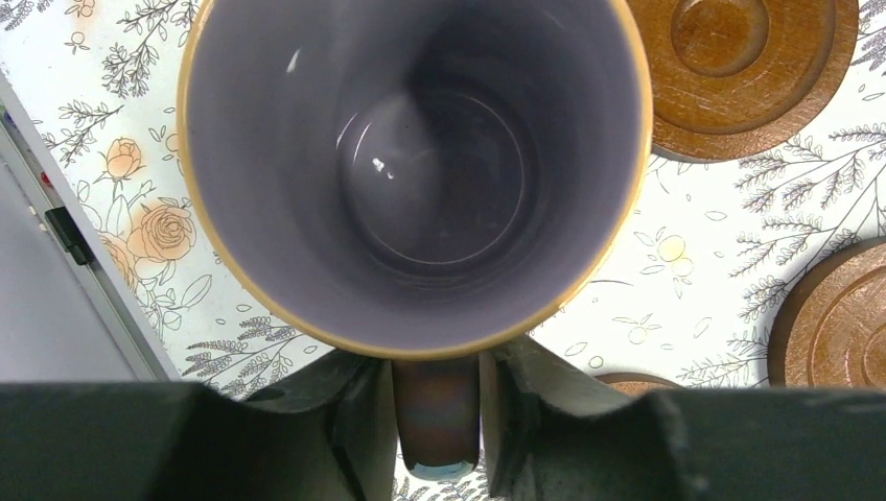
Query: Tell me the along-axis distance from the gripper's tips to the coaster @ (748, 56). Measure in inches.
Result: Roughly 4.1 in ahead of the tips.
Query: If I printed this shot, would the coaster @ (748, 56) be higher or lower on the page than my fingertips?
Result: The coaster @ (748, 56) is higher in the shot.
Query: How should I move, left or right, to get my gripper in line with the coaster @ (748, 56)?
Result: My answer: right.
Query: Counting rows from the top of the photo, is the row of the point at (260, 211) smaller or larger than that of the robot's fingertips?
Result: The row number is smaller for the point at (260, 211).
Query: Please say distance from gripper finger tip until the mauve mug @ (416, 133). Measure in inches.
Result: It measures 2.4 in.
